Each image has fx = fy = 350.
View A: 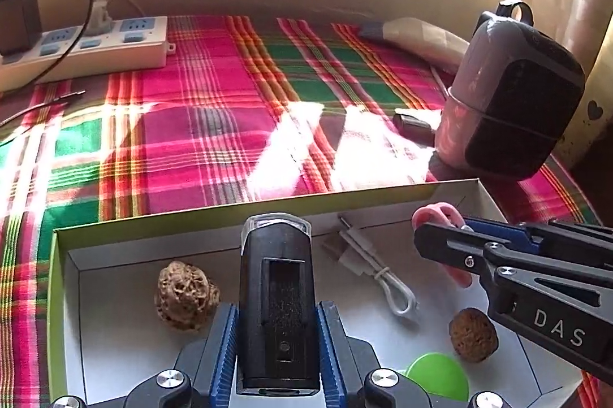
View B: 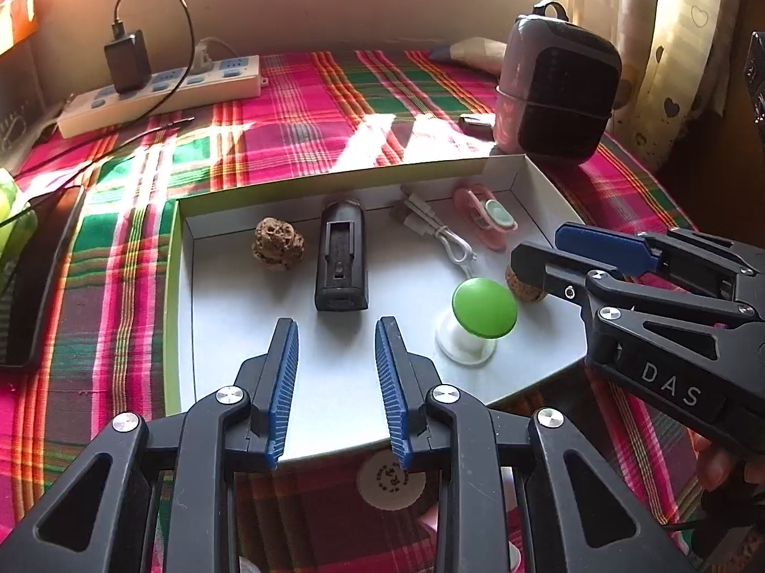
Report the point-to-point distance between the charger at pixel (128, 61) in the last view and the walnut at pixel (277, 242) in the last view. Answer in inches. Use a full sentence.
A string stretched from the charger at pixel (128, 61) in the last view to the walnut at pixel (277, 242) in the last view would measure 11.9 in.
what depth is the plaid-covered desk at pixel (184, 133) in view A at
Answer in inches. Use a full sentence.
Along the camera's viewing axis, the plaid-covered desk at pixel (184, 133) in view A is 9.0 in out.
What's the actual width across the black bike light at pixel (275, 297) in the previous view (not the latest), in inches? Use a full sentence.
To fit around the black bike light at pixel (275, 297) in the previous view (not the latest), the fingers should spread 1.0 in.
